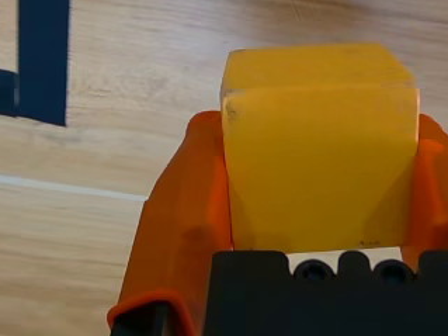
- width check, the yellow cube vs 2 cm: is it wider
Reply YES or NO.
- YES
